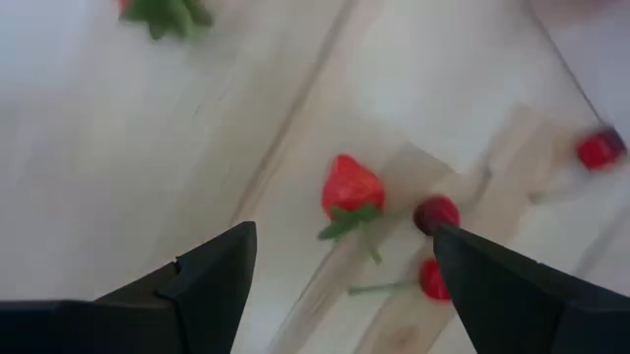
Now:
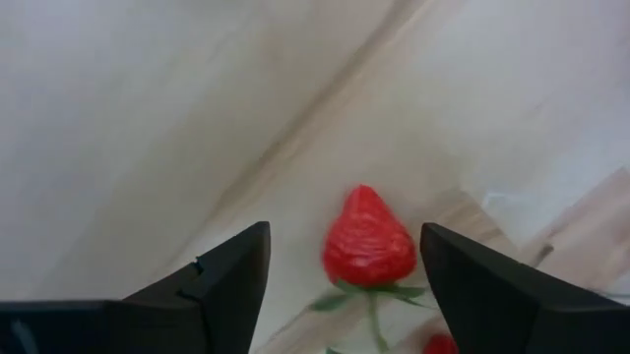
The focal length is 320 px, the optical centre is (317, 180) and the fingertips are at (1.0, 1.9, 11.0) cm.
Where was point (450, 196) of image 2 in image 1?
[402, 149]
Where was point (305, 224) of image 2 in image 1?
[306, 187]
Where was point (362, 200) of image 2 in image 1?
[341, 163]
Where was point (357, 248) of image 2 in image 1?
[343, 192]
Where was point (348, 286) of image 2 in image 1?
[340, 213]
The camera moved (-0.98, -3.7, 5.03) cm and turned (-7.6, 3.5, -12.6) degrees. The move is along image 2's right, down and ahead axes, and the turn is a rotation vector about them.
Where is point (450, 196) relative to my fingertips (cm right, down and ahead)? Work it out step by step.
Same point in image 1: (402, 149)
Lens distortion: small
With the camera's turn undone = (402, 149) rotated by (7.6, -3.5, 12.6) degrees = (392, 124)
Disparity in y = 124 - 196 = -72 px
Pixels from centre = 124 - 180 = -56 px
Depth = (focal length · move down - pixels from centre · move ahead) / disparity = (320 · (-3.7) - (-56) · 5.03) / (-72) = (-1184 - (-281.68)) / (-72) = -902.32 / (-72) = 12.5 cm
Right of the camera = (x - centre x) · depth / focal length = (450 - 317) · 12.5 / 320 = 5.2 cm
Down from the camera = (y - centre y) · depth / focal length = (196 - 180) · 12.5 / 320 = 0.6 cm
Offset = (right, down, depth) - fingertips = (5.2, 0.6, 12.5) - (1.0, 1.9, 11.0) = (4.2, -1.3, 1.5) cm
Between the fingers? no
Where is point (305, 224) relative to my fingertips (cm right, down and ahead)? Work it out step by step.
Same point in image 1: (306, 187)
Lens distortion: small
With the camera's turn undone = (306, 187) rotated by (7.6, -3.5, 12.6) degrees = (290, 140)
Disparity in y = 140 - 224 = -84 px
Pixels from centre = 140 - 180 = -40 px
Depth = (focal length · move down - pixels from centre · move ahead) / disparity = (320 · (-3.7) - (-40) · 5.03) / (-84) = (-1184 - (-201.2)) / (-84) = -982.8 / (-84) = 11.7 cm
Right of the camera = (x - centre x) · depth / focal length = (305 - 317) · 11.7 / 320 = -0.4 cm
Down from the camera = (y - centre y) · depth / focal length = (224 - 180) · 11.7 / 320 = 1.6 cm
Offset = (right, down, depth) - fingertips = (-0.4, 1.6, 11.7) - (1.0, 1.9, 11.0) = (-1.4, -0.3, 0.7) cm
Between the fingers? maybe
